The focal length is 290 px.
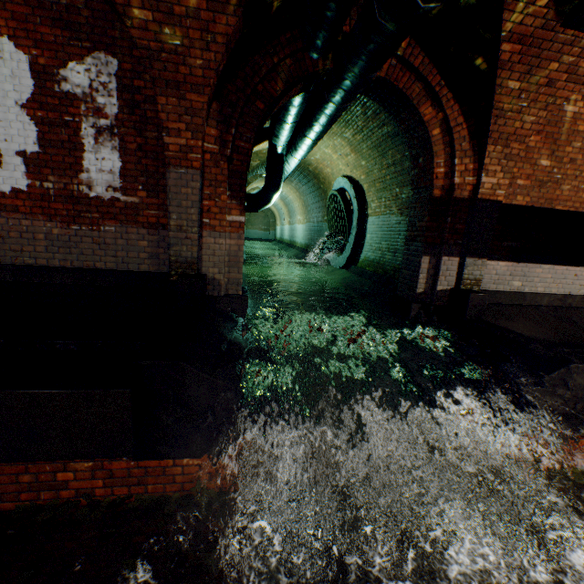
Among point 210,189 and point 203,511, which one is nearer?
point 203,511

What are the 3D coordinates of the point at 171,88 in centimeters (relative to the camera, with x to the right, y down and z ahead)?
(-159, -269, 385)

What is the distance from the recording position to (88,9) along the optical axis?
3.81m

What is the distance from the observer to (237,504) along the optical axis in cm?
309

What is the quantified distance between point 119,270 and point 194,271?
1123mm

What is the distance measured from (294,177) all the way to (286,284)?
8.96 m

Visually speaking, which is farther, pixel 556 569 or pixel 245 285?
pixel 245 285

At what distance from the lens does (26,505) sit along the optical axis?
107 inches

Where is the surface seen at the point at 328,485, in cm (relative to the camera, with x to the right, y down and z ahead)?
(39, 212, 320)

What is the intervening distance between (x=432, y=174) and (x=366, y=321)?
286 cm

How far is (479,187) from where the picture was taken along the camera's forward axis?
491cm

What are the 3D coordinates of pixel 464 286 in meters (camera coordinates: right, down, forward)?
(3.12, -0.11, 5.30)

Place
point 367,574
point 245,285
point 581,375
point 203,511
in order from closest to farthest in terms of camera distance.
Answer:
point 203,511 < point 581,375 < point 367,574 < point 245,285

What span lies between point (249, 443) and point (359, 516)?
1978 mm

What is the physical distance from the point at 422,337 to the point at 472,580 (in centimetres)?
326

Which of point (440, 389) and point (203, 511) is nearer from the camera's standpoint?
point (203, 511)

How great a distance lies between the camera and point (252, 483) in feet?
10.0

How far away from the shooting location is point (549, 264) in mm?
5695

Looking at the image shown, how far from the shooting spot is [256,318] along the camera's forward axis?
5.07 m

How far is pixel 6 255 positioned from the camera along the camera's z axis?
425 cm

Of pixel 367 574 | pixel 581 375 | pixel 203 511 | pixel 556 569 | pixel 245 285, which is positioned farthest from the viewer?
pixel 245 285

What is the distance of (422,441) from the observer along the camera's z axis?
3535 millimetres

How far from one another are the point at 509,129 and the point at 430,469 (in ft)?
17.0
